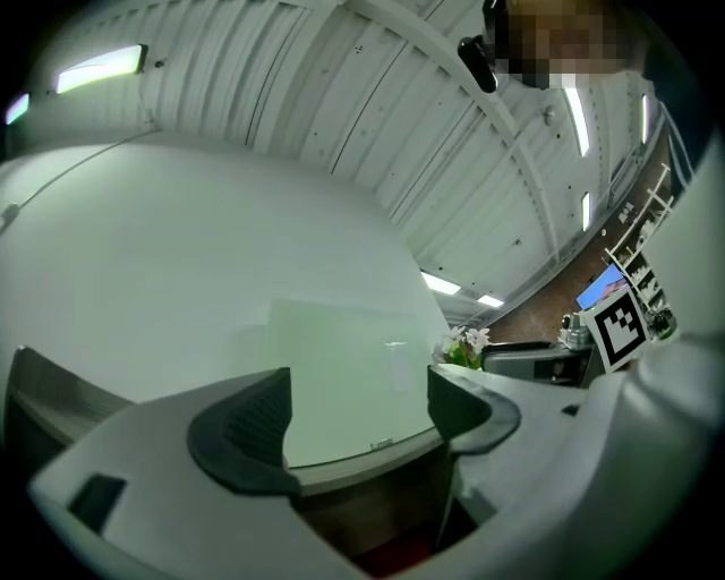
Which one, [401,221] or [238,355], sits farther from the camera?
[401,221]

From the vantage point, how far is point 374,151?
121.6 centimetres

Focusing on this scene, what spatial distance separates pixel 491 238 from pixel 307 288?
2978 millimetres

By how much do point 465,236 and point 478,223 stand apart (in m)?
0.261

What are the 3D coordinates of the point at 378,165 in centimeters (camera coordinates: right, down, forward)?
(14.3, -108.0, 132.5)

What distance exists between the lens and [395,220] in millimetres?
1839

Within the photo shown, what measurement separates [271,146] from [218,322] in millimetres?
1345

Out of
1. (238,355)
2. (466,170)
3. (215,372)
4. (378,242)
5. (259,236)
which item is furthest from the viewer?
(466,170)

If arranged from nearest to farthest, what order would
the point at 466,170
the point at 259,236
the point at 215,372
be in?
the point at 215,372 → the point at 259,236 → the point at 466,170

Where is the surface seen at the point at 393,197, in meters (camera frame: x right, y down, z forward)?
(0.314, -0.916, 1.606)

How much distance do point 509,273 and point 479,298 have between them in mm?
924

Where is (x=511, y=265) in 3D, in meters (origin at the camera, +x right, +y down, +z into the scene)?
(3.218, -0.476, 3.003)

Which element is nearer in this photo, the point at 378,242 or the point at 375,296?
the point at 375,296

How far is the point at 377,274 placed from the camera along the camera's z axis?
0.644m

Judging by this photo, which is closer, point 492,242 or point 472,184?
point 472,184

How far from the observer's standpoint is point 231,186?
1.808 feet

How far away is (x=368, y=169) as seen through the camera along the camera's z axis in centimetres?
133.4

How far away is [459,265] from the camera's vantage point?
2721mm

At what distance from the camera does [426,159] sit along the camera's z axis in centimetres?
132.8

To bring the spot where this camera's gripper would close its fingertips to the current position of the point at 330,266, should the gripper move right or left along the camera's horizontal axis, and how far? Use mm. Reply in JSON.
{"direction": "left", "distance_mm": 113}

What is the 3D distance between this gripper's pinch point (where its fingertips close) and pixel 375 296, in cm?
45.1

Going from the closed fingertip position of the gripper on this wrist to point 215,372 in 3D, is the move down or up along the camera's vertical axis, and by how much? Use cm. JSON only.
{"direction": "down", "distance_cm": 9.3}

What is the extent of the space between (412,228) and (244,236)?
1893 millimetres

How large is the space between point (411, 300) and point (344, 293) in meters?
0.287

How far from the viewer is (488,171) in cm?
144.9

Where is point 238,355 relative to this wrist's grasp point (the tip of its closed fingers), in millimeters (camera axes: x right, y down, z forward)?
(-236, 71, 152)

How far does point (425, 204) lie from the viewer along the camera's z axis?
5.677 feet
